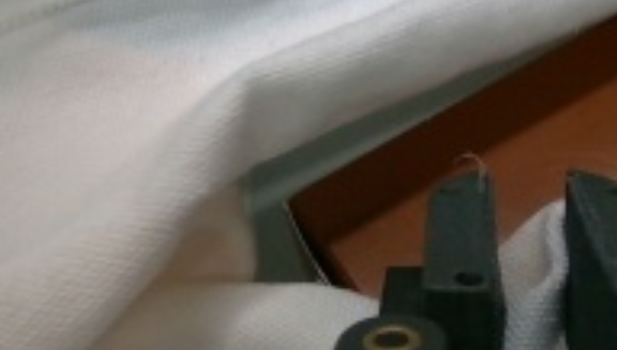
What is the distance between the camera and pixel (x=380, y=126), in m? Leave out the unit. 0.144
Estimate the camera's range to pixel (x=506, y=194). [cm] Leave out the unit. 12.9
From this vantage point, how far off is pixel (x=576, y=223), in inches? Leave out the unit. 3.3
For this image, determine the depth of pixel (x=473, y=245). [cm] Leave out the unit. 8.2
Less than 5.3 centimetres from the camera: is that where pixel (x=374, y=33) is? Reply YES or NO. NO
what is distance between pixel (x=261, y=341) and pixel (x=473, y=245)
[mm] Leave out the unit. 41
